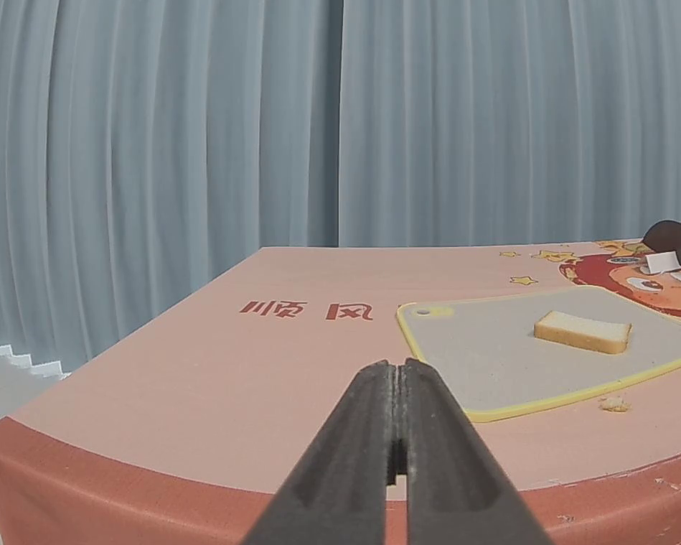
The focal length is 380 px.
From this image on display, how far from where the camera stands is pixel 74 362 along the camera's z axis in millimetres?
1506

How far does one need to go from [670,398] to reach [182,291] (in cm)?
139.3

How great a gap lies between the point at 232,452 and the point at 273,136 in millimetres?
1094

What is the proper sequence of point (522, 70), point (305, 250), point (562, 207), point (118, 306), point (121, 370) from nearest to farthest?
point (121, 370) → point (305, 250) → point (522, 70) → point (562, 207) → point (118, 306)

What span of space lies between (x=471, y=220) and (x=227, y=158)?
0.83 meters

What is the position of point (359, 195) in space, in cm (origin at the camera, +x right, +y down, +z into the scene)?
(5.7, -23.9, 116.7)

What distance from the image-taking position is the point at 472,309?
38.3 centimetres

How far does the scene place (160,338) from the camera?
13.56 inches

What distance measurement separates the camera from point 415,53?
3.401 ft

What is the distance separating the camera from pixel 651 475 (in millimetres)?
147

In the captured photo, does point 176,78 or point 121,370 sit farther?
point 176,78

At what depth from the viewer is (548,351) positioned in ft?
0.93

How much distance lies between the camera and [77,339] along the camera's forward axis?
4.834 feet

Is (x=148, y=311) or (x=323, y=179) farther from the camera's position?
(x=148, y=311)

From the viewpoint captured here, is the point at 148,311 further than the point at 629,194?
Yes

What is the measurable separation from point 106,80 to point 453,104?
1275mm

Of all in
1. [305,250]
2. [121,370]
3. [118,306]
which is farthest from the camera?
[118,306]

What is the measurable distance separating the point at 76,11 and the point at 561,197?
1992 mm

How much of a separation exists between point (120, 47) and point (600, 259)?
160.5cm

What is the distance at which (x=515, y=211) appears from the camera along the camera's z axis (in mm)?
1132

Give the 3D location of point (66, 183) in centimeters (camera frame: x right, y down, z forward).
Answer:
(-110.2, -29.3, 130.4)

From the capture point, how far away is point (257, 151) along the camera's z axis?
1153 mm

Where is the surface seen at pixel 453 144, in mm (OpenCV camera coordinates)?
(360, -399, 1109)
